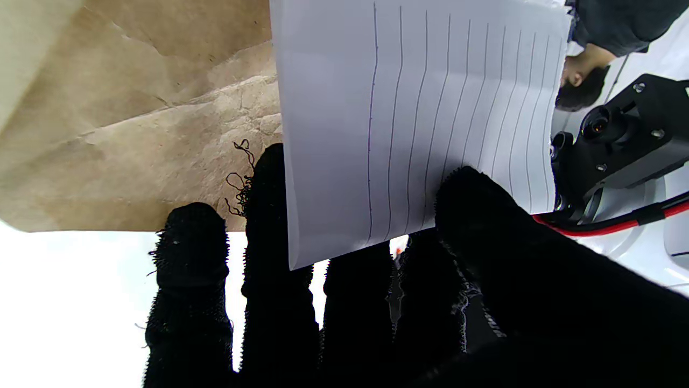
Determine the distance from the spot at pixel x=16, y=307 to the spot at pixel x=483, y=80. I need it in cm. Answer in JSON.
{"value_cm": 52.7}
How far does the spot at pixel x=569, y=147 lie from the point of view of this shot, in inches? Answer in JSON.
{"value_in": 7.0}
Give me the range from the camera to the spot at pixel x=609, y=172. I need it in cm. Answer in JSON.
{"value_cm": 14.4}
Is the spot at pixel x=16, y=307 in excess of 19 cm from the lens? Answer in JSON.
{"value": true}
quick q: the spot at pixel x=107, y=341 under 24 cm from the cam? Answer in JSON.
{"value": false}
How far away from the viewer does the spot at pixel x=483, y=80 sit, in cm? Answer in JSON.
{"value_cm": 9.2}
